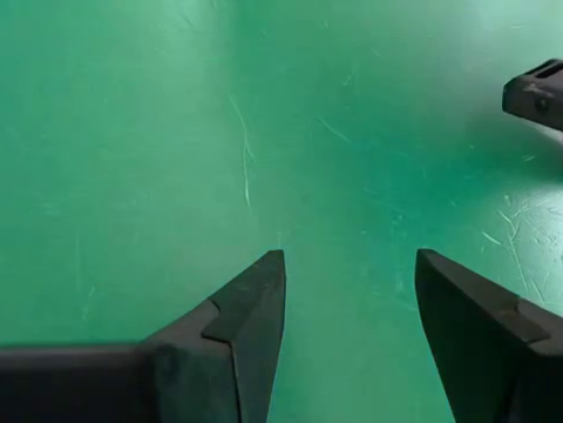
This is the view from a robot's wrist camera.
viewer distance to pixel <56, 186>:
14.4 cm
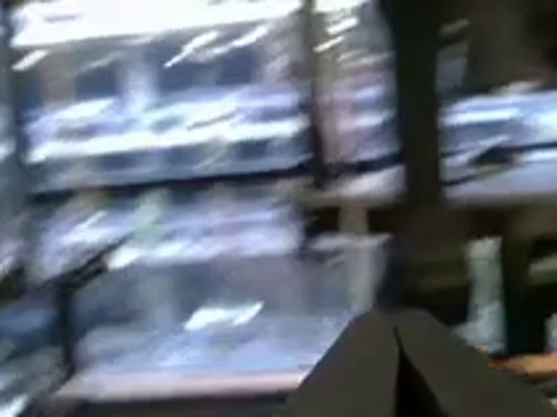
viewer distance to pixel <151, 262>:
311.9 cm
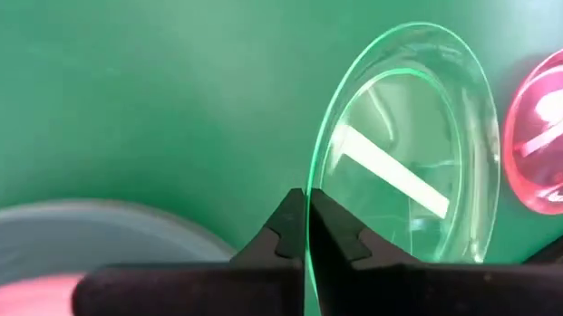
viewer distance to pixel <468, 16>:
23.8 cm
